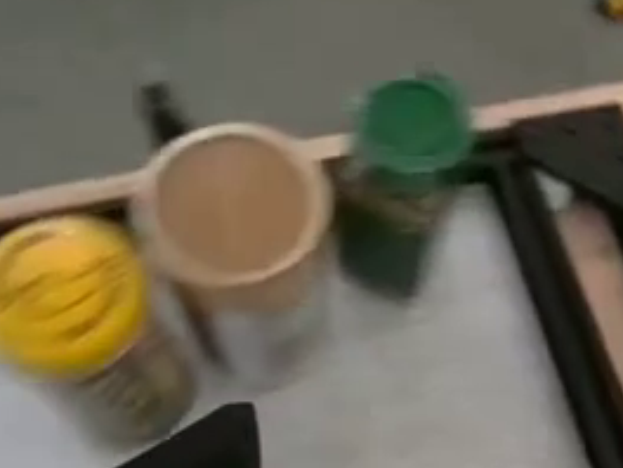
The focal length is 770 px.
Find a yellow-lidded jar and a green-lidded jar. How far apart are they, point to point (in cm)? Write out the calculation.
Yellow-lidded jar: at (60, 301), depth ~ 23.5 cm
Green-lidded jar: at (416, 138), depth ~ 26.8 cm
Difference in the image plane ~ 12.3 cm
Depth difference = 26.8 - 23.5 = 3.3 cm
Distance = sqrt(difference in the image plane**2 + depth difference**2) = sqrt(12.3**2 + 3.3**2) = 12.7 cm
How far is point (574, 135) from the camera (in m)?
0.379
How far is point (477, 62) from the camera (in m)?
1.486
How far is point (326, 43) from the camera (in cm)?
145.9
